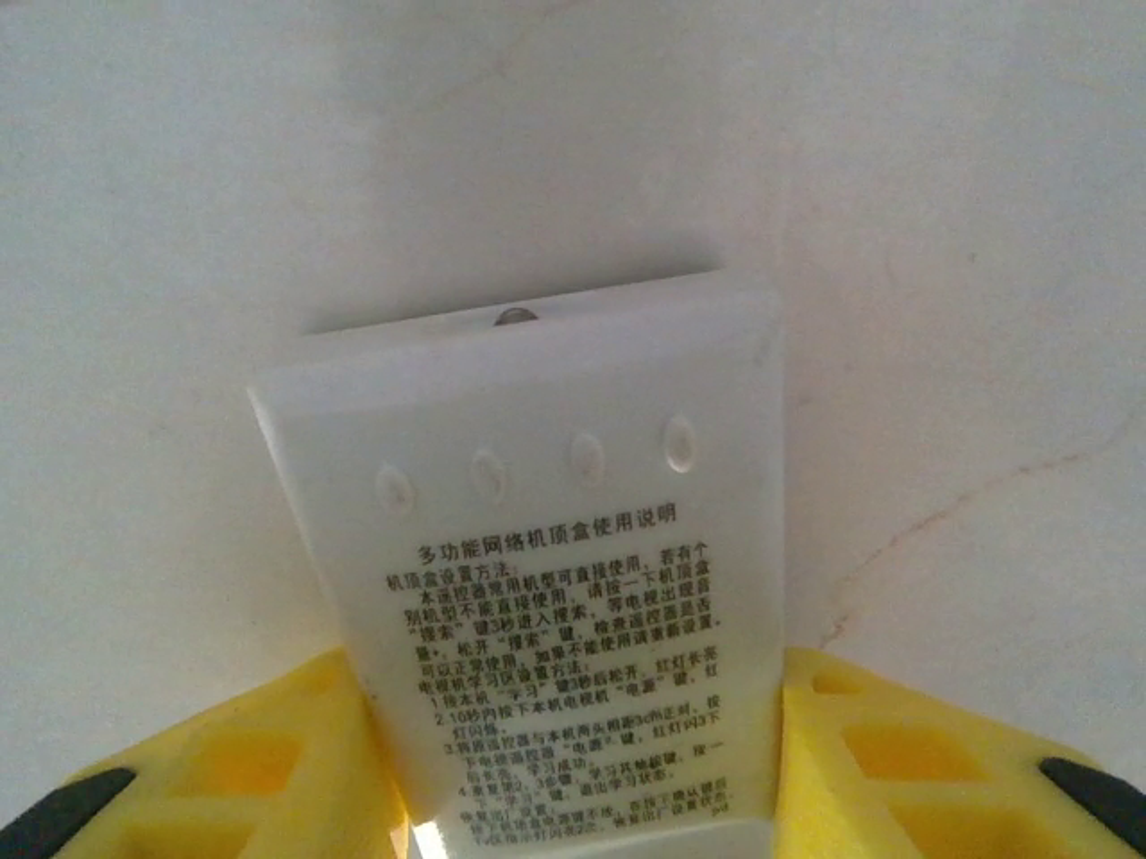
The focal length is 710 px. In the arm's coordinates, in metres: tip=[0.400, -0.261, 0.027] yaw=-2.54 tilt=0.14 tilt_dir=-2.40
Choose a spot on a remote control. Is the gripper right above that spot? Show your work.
Remote control: pixel (538, 518)
Going straight down, the gripper lands at: (585, 690)
Offset right in the picture: about -0.006 m
Offset up in the picture: about 0.036 m
Picture right, in the arm's axes = (cos(yaw), sin(yaw)) = (cos(-2.54), sin(-2.54)) = (-0.824, -0.566)
Picture up, in the arm's axes = (-sin(yaw), cos(yaw)) = (0.566, -0.824)
Move = offset right * picture right + offset up * picture up = -0.006 * (-0.824, -0.566) + 0.036 * (0.566, -0.824) = (0.025, -0.026) m
Goal = tip + move = (0.400, -0.261) + (0.025, -0.026) = (0.425, -0.287) m
Distance to move = sqrt(0.025^2 + (-0.026)^2) = 0.036 m
Lined up (within 0.02 m)? 0.036 >= 0.02, so no
